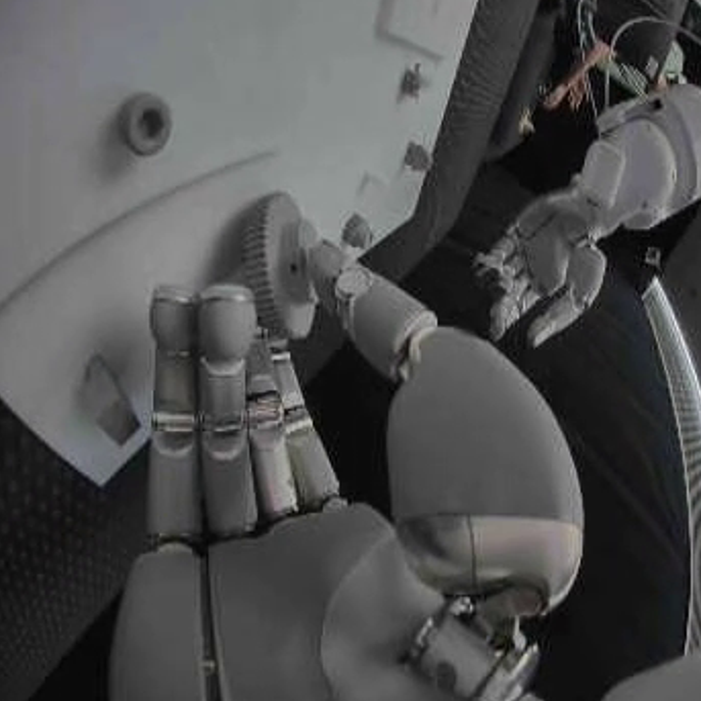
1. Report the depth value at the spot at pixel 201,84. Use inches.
2.7 in
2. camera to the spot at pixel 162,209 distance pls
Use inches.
3.4 in
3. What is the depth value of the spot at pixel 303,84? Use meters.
0.105 m
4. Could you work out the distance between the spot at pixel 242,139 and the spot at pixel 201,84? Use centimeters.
2.6 cm
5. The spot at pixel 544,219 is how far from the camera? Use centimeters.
22.2 cm
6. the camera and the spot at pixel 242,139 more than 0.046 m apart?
yes
